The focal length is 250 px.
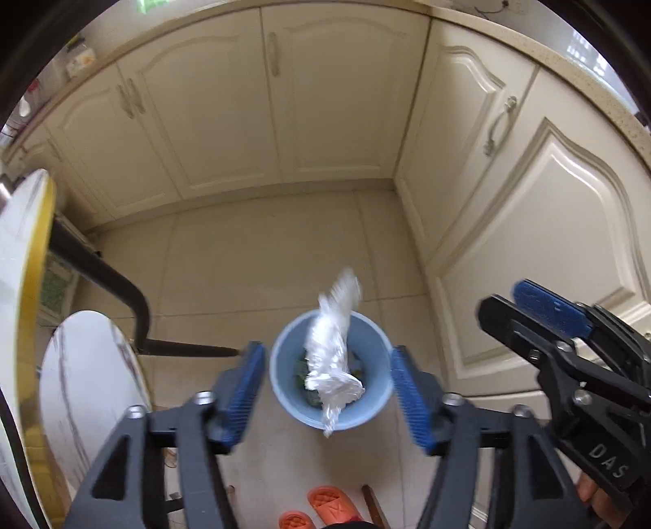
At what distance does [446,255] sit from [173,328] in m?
0.857

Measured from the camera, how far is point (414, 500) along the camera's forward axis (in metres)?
0.526

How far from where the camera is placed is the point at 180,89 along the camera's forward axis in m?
0.456

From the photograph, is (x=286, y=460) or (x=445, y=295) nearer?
(x=286, y=460)

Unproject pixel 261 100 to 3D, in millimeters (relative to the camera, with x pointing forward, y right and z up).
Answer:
(554, -169, 498)

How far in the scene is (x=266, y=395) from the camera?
2.187 feet

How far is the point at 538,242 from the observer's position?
304 millimetres

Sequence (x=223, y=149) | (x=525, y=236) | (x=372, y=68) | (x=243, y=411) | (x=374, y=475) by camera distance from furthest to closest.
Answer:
1. (x=223, y=149)
2. (x=374, y=475)
3. (x=372, y=68)
4. (x=525, y=236)
5. (x=243, y=411)

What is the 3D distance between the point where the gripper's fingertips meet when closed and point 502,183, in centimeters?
45.6

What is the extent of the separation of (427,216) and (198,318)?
2.578ft

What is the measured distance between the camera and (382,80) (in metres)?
0.524

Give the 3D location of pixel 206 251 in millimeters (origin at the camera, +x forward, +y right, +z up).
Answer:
(854, -417, 121)

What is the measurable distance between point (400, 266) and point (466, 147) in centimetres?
45.9

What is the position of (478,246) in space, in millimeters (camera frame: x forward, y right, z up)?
(491, 336, 86)

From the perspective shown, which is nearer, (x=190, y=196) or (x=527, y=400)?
(x=527, y=400)

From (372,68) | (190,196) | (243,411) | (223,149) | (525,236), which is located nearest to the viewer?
(243,411)

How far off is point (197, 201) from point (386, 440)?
102.7 centimetres

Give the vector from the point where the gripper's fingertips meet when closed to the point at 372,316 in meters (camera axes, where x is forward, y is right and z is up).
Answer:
(0.638, 0.145, -0.057)

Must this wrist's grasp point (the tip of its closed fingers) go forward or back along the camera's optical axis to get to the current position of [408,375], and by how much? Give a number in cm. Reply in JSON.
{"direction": "back", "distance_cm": 4.3}

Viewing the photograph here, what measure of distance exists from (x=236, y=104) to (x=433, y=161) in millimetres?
566

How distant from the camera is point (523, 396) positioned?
1.161 feet

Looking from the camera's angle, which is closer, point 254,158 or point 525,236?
point 525,236

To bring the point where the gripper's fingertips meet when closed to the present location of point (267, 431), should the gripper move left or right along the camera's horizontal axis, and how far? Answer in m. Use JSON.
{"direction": "left", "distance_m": 0.154}

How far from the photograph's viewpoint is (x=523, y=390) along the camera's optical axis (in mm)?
359

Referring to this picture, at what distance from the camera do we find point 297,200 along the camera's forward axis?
93.9 centimetres

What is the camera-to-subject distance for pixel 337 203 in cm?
93.4

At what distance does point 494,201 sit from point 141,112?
35.63 inches
